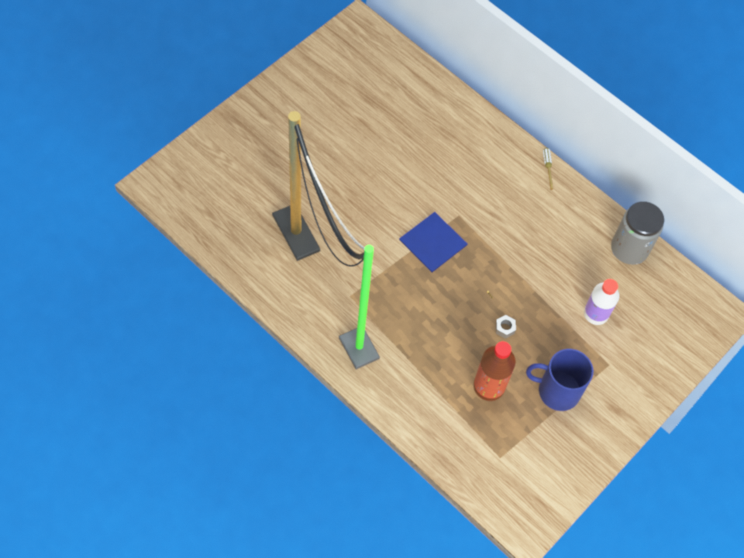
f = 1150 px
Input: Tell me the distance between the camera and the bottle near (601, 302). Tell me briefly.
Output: Depth: 2.33 metres.
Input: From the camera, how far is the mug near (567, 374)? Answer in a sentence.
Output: It's about 2.35 metres away.
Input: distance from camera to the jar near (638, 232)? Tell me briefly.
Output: About 2.37 metres.
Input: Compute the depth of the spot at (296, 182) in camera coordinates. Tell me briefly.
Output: Looks like 2.27 metres.
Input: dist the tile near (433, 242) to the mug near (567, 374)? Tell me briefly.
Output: Around 0.40 metres, point to point.
